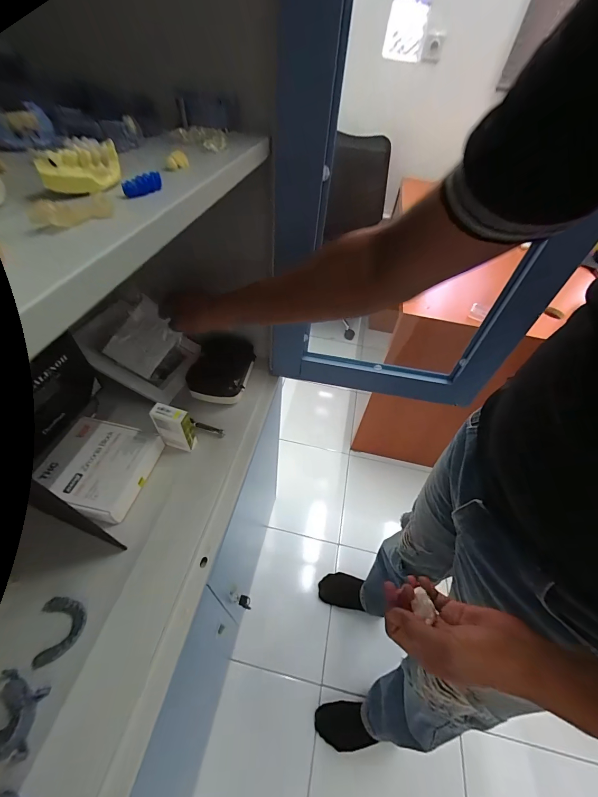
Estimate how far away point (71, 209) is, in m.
0.181
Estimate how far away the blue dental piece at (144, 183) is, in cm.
22.6
